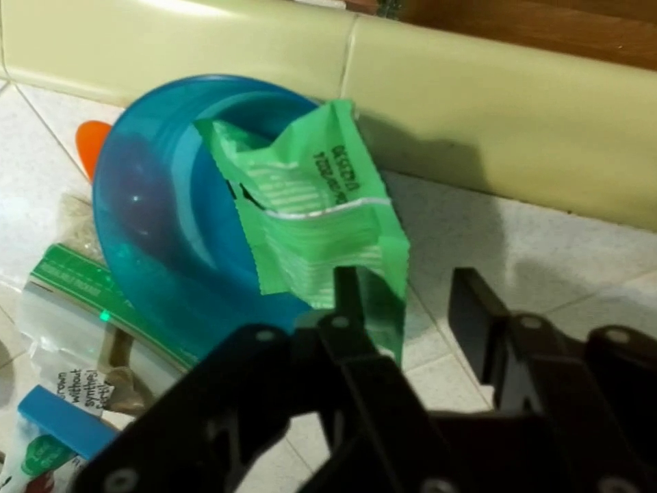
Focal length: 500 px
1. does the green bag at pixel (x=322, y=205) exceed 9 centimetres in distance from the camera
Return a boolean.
true
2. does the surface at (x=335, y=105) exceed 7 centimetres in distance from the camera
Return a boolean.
true
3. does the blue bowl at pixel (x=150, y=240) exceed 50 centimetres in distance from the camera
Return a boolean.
false
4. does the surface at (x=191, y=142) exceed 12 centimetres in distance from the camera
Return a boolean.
true
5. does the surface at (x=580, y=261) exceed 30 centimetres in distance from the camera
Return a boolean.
false
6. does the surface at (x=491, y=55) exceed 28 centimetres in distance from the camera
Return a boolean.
false
